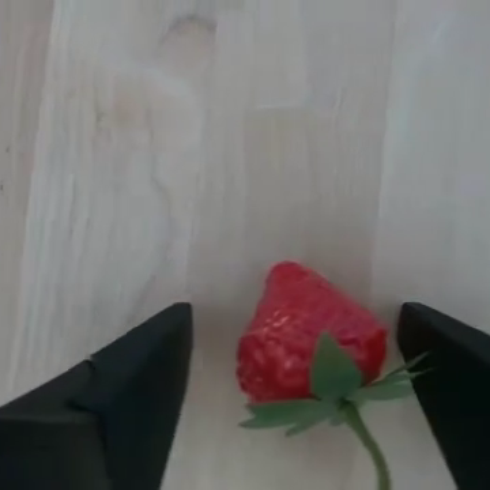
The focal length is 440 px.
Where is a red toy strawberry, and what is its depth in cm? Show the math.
Position in the image: (313, 345)
Edges: (245, 333), (388, 399)
Size in the image = √((388 − 245)² + (399 − 333)²) = 157 px
Real size ≈ 3.5 cm
Depth = focal length × real size ÷ size in the image = 440 × 3.5 ÷ 157 = 9.8 cm
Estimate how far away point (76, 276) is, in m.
0.118
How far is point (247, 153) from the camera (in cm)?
11.4
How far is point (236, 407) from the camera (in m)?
0.111
